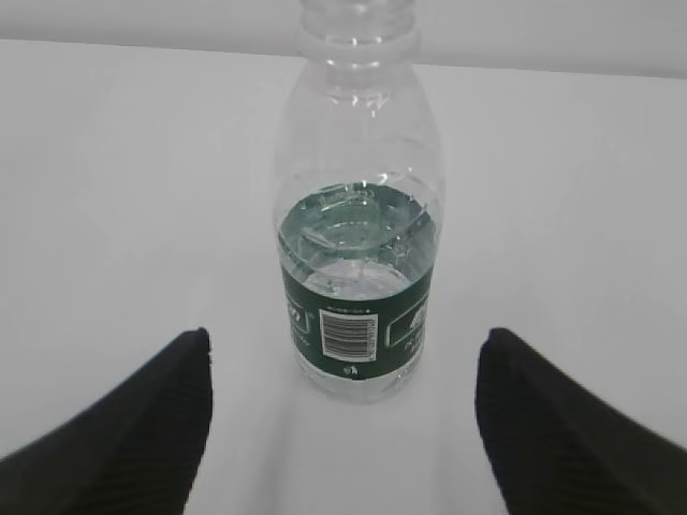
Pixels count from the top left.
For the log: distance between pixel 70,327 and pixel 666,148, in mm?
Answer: 384 mm.
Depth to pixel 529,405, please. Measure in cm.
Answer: 9.2 cm.
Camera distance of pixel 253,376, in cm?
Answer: 25.0 cm.
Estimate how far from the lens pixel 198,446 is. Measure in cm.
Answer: 10.9 cm.
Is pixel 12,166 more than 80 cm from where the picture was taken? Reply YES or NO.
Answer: NO.
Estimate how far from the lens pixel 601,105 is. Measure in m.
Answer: 0.399 m.
